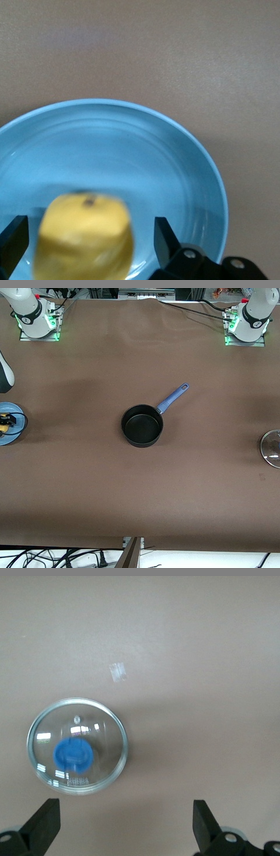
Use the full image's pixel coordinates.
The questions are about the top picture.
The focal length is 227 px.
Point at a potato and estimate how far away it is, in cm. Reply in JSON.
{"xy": [84, 236], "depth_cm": 13.8}
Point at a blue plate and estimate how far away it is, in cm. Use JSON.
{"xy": [95, 140], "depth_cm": 15.5}
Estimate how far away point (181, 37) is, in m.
0.158
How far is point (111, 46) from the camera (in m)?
0.151
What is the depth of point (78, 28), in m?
0.146
